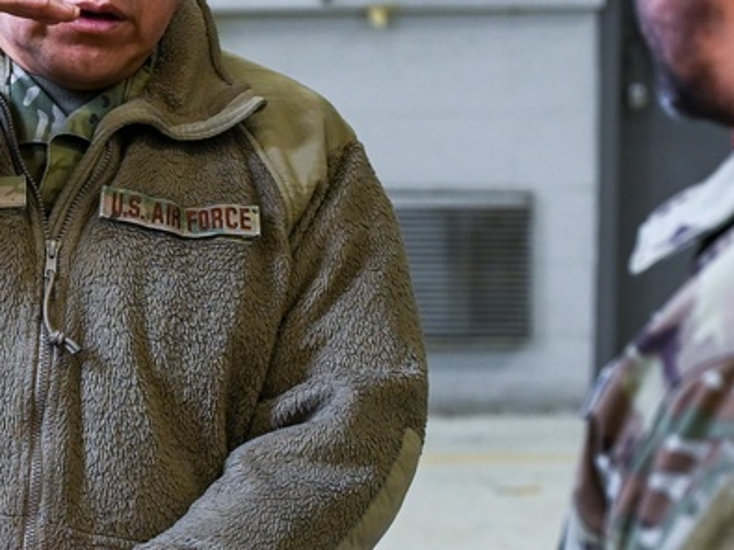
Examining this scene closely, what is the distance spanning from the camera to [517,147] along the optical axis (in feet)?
20.5

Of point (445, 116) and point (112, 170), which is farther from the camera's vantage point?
point (445, 116)

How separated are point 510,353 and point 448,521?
1088mm

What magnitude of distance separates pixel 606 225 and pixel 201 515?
4707mm

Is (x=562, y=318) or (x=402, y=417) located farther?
(x=562, y=318)

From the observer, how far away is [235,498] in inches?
66.1

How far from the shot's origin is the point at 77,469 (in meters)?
1.68

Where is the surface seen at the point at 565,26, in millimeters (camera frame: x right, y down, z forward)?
(594, -743, 6201)

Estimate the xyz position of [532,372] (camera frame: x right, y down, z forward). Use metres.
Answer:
(0.50, 0.30, 6.36)

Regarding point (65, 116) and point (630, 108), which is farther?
point (630, 108)

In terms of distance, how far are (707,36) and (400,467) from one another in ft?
2.37

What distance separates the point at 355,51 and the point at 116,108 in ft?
14.6

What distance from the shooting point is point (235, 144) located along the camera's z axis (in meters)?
1.80

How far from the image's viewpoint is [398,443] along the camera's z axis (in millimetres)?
1780

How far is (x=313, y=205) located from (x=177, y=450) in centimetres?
25

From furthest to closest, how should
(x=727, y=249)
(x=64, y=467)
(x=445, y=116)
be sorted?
(x=445, y=116), (x=64, y=467), (x=727, y=249)

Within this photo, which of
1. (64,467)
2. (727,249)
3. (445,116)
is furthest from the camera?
(445,116)

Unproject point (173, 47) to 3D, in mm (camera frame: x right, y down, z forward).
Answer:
(-175, -207, 1861)

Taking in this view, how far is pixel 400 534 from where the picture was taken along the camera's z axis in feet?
17.2

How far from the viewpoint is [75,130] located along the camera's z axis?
177 cm

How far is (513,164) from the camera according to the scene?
626 cm

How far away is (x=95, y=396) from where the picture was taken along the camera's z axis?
1.68 m

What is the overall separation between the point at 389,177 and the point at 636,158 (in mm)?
759
